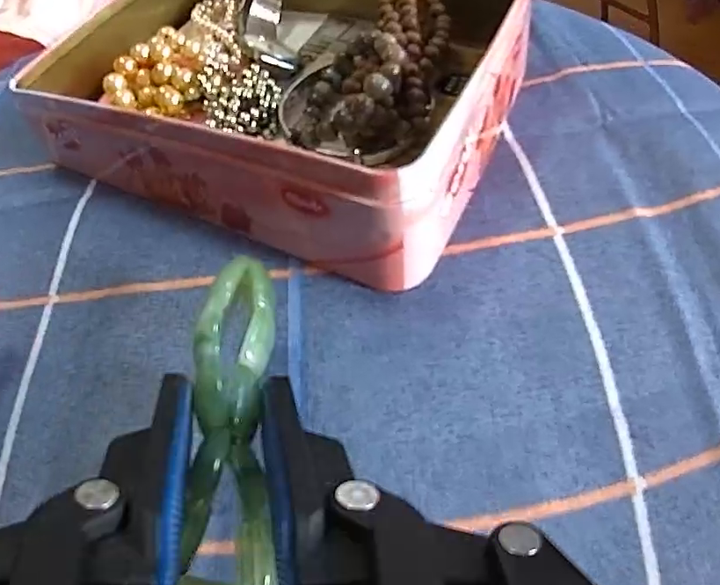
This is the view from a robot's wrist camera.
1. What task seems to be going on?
The gripper seems to be moving a piece of green jewellery into or out of a tin of jewellery.
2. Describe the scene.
A gripper with black and blue jaws holds a glossy green twisted item above a table covered with a blue cloth with white and orange lines. Behind it is a pink tin holding beaded jewellery in gold, silver and brown tones.
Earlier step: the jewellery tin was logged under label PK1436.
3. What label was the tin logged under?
PK1436
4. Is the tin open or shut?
The pink tin is open, with no lid on it.
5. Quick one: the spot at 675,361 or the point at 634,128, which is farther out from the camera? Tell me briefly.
Looks like the point at 634,128.
